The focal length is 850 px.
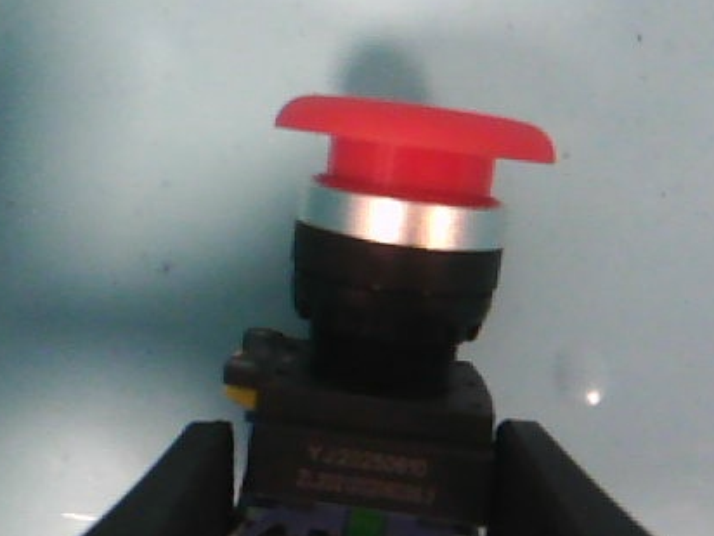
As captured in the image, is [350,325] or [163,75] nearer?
[350,325]

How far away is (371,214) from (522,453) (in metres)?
0.035

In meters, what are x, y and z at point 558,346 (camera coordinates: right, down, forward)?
(0.037, 0.014, 0.156)

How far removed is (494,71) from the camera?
0.505ft

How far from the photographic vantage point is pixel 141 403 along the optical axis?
15.1cm

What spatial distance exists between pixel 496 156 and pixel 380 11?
0.179 feet

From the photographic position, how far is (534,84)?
0.154m

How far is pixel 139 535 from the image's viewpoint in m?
0.083

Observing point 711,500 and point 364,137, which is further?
point 711,500

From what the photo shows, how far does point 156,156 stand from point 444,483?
3.05 inches

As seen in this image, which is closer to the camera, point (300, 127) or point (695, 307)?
point (300, 127)

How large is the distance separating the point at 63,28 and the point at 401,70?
0.059m

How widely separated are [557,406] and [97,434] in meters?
0.083

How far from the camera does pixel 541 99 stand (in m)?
0.154

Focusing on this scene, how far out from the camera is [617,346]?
0.156 meters

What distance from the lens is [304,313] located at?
0.402 ft

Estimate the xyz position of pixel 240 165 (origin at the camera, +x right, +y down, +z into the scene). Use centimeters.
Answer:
(-2.1, -1.8, 15.2)

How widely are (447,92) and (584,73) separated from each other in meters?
0.025

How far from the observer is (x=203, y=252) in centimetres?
15.2

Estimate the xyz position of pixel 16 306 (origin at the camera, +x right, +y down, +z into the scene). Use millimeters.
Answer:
(-59, 7, 150)

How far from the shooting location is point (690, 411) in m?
0.156
